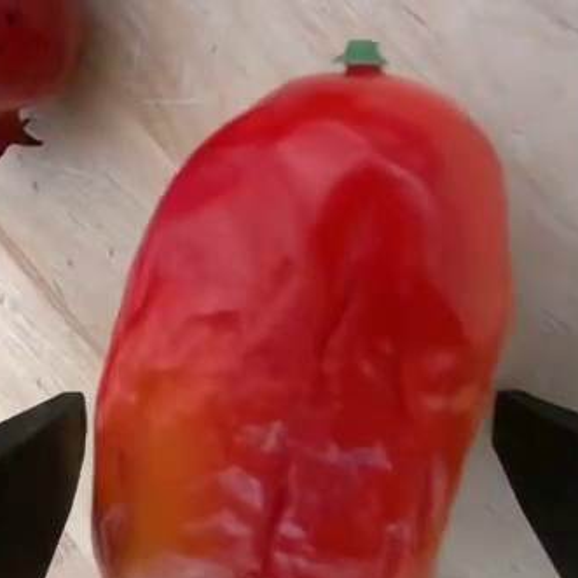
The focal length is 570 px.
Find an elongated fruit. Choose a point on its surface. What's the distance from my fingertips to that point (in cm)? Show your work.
Where the fingertips would meet: pixel (289, 413), depth ~ 10.9 cm
Elongated fruit: pixel (295, 399), depth ~ 6.7 cm
Forward = object depth - fingertip depth = 6.7 - 10.9 = -4.2 cm
Right of the fingertips ~ -0.3 cm
Down from the fingertips ~ -0.9 cm
Straight-line distance = sqrt(forward**2 + right**2 + down**2) = sqrt((-4.2)**2 + (-0.3)**2 + (-0.9)**2) = 4.3 cm
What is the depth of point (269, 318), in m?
0.067
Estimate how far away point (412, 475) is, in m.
0.070
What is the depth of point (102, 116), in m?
0.130
